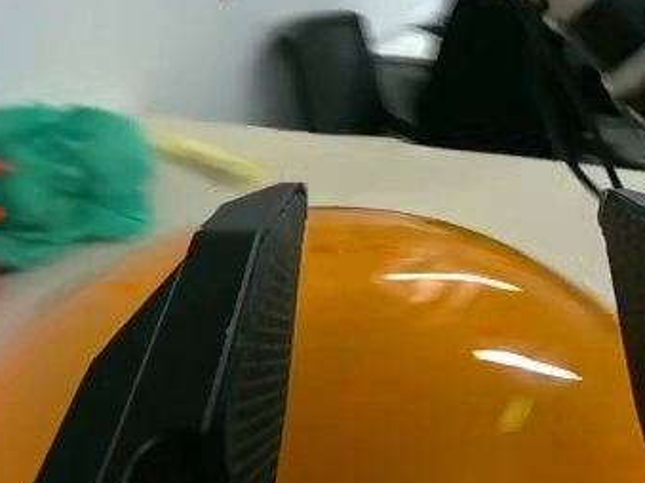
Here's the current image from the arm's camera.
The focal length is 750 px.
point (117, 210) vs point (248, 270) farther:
point (117, 210)
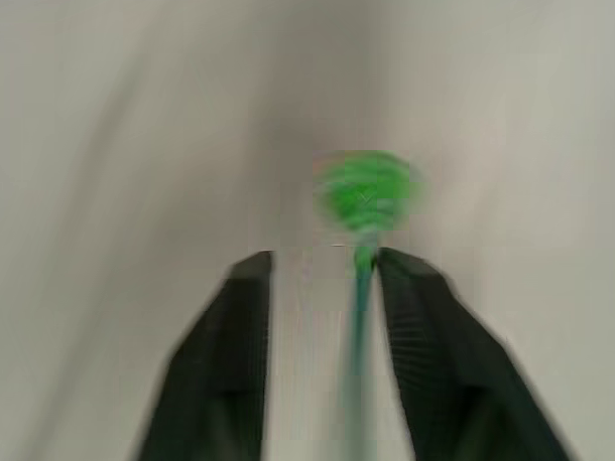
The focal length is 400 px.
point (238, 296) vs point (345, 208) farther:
point (345, 208)
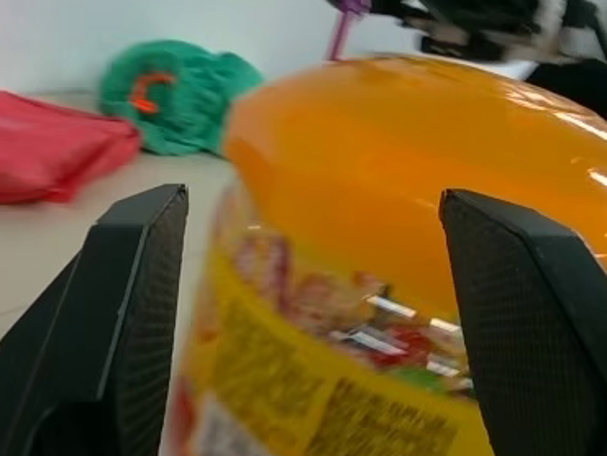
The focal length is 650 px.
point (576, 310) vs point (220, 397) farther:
point (220, 397)
